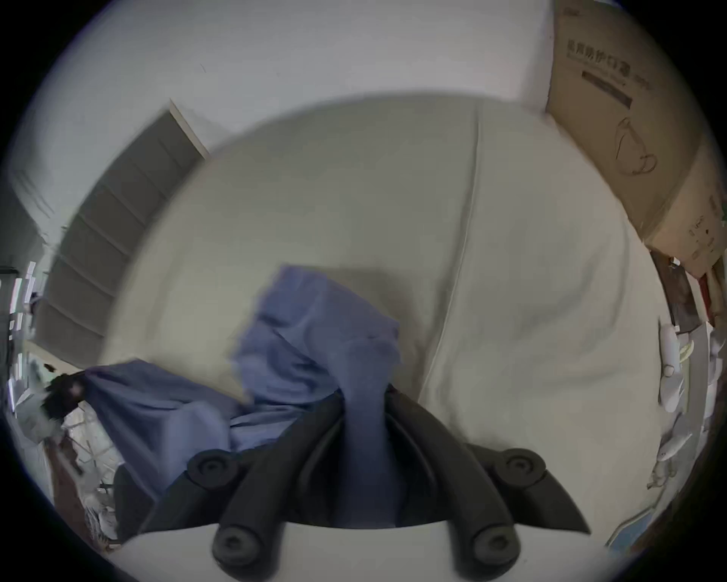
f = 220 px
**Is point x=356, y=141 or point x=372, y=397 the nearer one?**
point x=372, y=397

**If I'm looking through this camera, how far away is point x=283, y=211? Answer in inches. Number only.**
12.7

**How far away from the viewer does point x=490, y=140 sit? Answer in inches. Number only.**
12.1

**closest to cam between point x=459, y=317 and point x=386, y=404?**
point x=386, y=404

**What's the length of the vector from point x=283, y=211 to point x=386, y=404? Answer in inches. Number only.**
13.0

